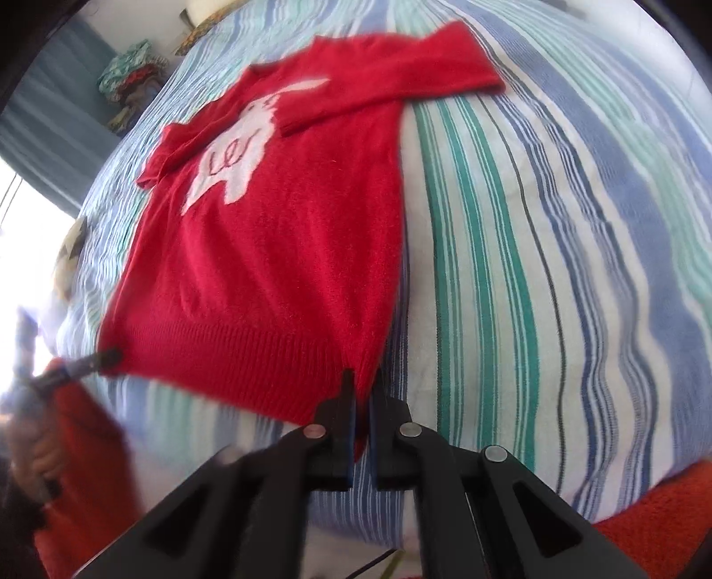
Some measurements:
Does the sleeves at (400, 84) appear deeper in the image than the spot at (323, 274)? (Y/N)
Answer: Y.
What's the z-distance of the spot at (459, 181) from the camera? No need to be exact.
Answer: 16 centimetres.
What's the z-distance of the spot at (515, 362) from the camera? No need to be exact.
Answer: 12 centimetres.
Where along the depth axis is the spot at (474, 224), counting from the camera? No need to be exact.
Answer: 15 centimetres.
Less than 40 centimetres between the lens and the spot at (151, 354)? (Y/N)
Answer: Y.
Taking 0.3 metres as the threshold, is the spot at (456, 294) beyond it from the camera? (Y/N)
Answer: N.
